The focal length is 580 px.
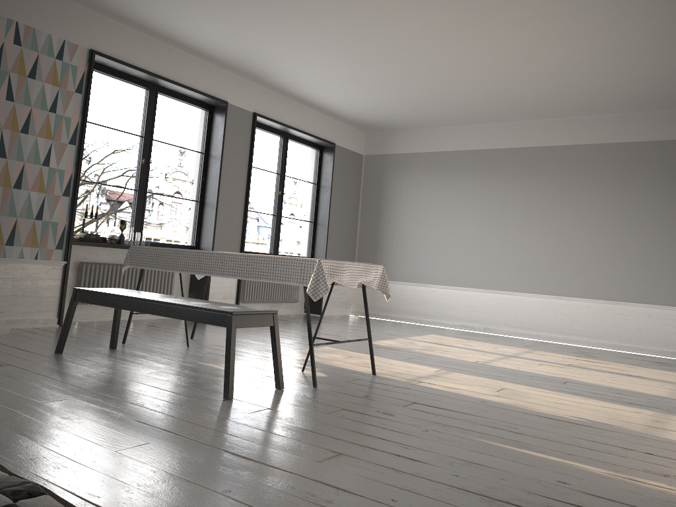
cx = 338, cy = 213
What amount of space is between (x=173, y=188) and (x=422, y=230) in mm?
38959

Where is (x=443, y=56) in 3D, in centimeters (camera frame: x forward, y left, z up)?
(605, -109, 163)

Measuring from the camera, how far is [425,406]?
3316 mm

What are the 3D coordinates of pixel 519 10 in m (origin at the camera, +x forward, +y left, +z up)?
(4.89, -1.52, 1.70)

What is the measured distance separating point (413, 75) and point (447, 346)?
3.05 metres

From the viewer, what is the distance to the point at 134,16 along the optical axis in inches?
223

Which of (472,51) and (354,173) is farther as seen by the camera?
(354,173)

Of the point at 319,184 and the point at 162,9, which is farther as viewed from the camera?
the point at 319,184

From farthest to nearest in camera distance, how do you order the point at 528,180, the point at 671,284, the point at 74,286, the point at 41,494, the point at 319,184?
1. the point at 319,184
2. the point at 528,180
3. the point at 671,284
4. the point at 74,286
5. the point at 41,494

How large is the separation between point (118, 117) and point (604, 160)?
3894 centimetres

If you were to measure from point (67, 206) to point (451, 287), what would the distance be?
5315mm

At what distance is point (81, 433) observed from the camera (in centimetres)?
234

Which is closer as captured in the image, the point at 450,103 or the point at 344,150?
the point at 450,103

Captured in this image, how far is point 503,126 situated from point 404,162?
1632 millimetres

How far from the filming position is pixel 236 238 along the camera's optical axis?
23.8ft

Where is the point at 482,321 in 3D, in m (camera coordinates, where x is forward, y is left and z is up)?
(8.22, -2.04, -1.51)

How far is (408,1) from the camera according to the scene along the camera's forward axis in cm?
489

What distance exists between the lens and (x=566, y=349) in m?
6.85

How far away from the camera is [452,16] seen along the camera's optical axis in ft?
16.7

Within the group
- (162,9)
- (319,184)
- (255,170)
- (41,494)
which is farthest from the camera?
(255,170)

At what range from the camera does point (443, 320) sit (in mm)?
8550

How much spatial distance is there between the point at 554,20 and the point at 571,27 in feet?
0.73

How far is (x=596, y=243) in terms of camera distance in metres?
7.51
